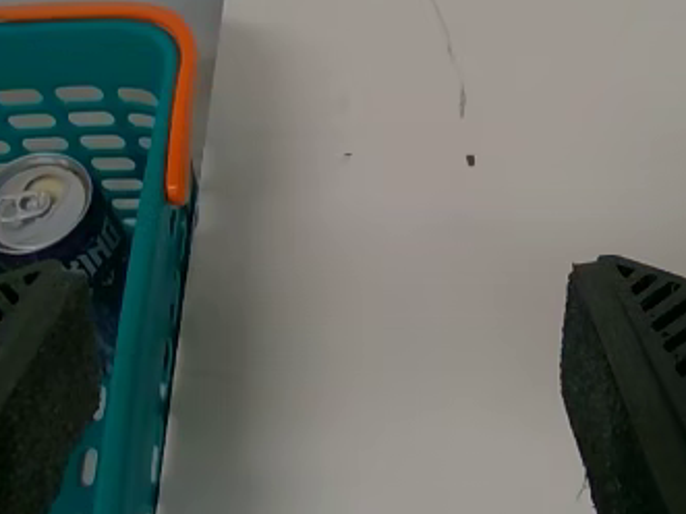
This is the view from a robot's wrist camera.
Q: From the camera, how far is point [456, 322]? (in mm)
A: 342 mm
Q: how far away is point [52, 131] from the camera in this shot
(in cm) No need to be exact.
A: 46 cm
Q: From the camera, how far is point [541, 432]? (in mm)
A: 317 mm
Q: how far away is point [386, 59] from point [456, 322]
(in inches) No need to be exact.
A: 6 in
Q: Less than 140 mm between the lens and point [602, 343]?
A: yes
